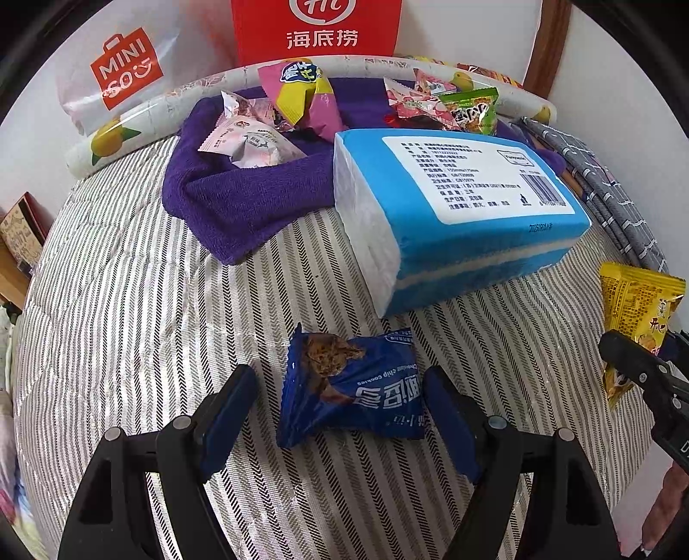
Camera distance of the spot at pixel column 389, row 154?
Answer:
The z-distance from the camera to the spot at pixel column 389, row 154 is 4.2 in.
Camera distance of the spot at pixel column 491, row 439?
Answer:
The z-distance from the camera to the spot at pixel column 491, row 439 is 2.5 in.
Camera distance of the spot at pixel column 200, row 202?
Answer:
The z-distance from the camera to the spot at pixel column 200, row 202 is 4.9 in.
